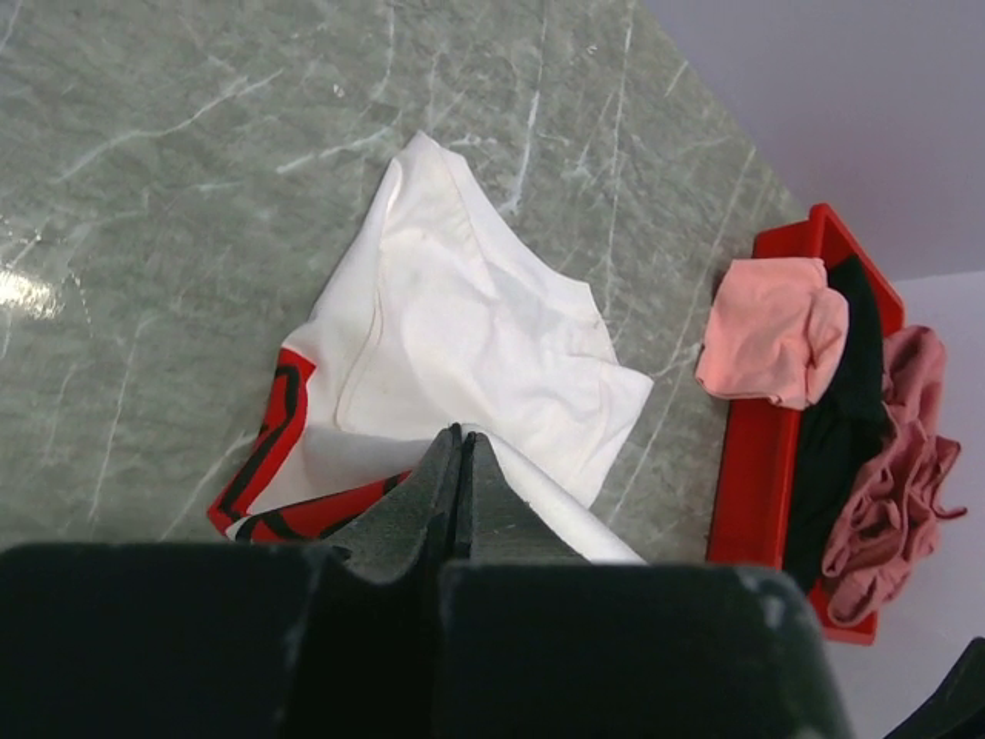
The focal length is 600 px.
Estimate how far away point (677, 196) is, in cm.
58.5
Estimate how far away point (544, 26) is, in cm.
46.7
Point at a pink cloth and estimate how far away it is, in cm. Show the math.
Location: (777, 322)
Edges: (710, 314), (843, 345)
Apparent span = √((843 − 710)² + (345 − 314)²) = 137 px
Actual span ≈ 12.5 cm
Distance = focal length × actual span / apparent span = 600 × 12.5 / 137 = 54.7 cm
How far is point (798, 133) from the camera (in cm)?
65.8
